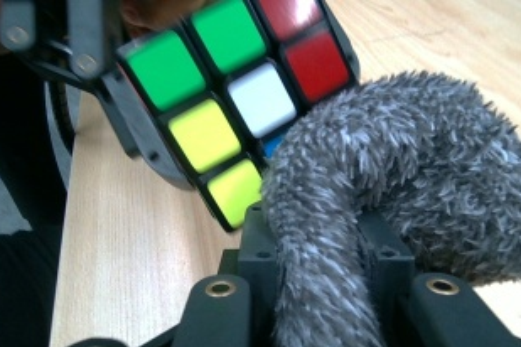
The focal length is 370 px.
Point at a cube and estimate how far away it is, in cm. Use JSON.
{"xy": [243, 101], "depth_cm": 12.5}
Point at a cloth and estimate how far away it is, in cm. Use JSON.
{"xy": [429, 187], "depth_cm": 7.9}
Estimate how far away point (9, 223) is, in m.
0.991
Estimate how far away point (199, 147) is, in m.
0.121
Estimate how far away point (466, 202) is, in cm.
7.7
